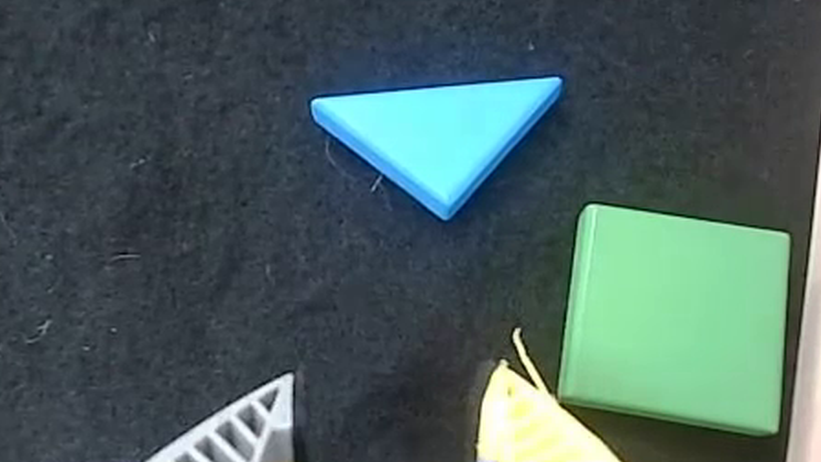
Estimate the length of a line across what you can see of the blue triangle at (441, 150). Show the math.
Actual span ≈ 2.6 cm
Opposite edges: (436, 87), (447, 219)
Span in pixels = √((447 - 436)² + (219 - 87)²) = 132 px
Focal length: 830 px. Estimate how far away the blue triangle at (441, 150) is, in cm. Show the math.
Depth = focal length · actual span / span in pixels = 830 · 2.6 / 132 = 16.3 cm
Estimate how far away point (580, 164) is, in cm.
16.0
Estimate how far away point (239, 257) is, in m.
0.161
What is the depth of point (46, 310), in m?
0.161
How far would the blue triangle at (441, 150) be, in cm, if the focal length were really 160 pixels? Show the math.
Depth = focal length · actual span / span in pixels = 160 · 2.6 / 132 = 3.2 cm
